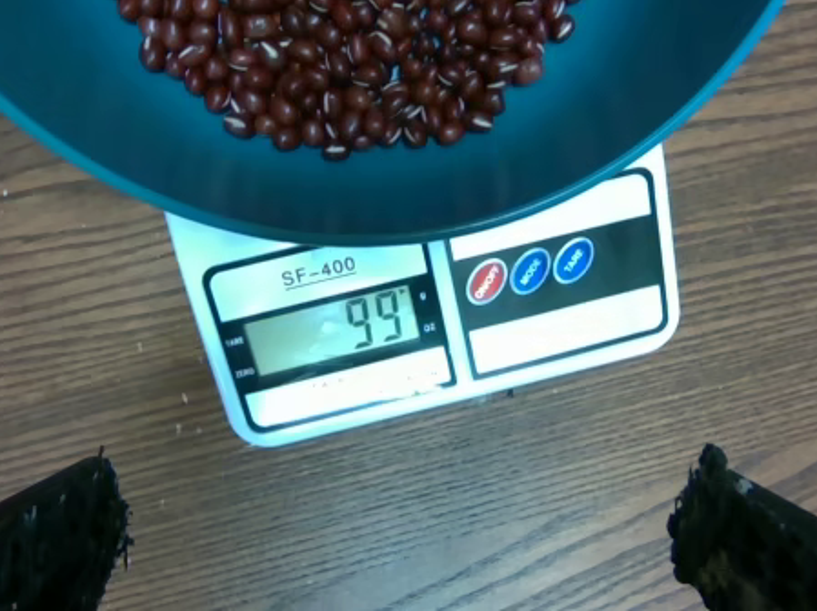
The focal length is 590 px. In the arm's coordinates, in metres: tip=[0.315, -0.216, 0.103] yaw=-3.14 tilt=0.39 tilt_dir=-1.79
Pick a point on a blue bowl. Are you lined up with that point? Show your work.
Blue bowl: pixel (17, 17)
Spot straight below the gripper: (383, 368)
Gap right in the image ≈ -0.073 m
Gap up in the image ≈ 0.083 m
Image right, in the arm's axes = (cos(yaw), sin(yaw)) = (cos(-3.14), sin(-3.14)) = (-1.000, -0.002)
Image up, in the arm's axes = (-sin(yaw), cos(yaw)) = (0.002, -1.000)
Move = gap right * image right + gap up * image up = -0.073 * (-1.000, -0.002) + 0.083 * (0.002, -1.000) = (0.073, -0.083) m
New position = tip + move = (0.315, -0.216) + (0.073, -0.083) = (0.388, -0.299) m
Distance to move = sqrt(0.073^2 + (-0.083)^2) = 0.111 m
Lined up (within 0.02 m)? 0.111 >= 0.02, so no
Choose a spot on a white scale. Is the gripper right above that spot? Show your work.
White scale: pixel (361, 335)
Spot straight below the gripper: (383, 368)
Gap right in the image ≈ -0.007 m
Gap up in the image ≈ 0.011 m
Image right, in the arm's axes = (cos(yaw), sin(yaw)) = (cos(-3.14), sin(-3.14)) = (-1.000, -0.002)
Image up, in the arm's axes = (-sin(yaw), cos(yaw)) = (0.002, -1.000)
Move = gap right * image right + gap up * image up = -0.007 * (-1.000, -0.002) + 0.011 * (0.002, -1.000) = (0.007, -0.011) m
New position = tip + move = (0.315, -0.216) + (0.007, -0.011) = (0.322, -0.227) m
Distance to move = sqrt(0.007^2 + (-0.011)^2) = 0.013 m
Lined up (within 0.02 m)? 0.013 < 0.02, so yes
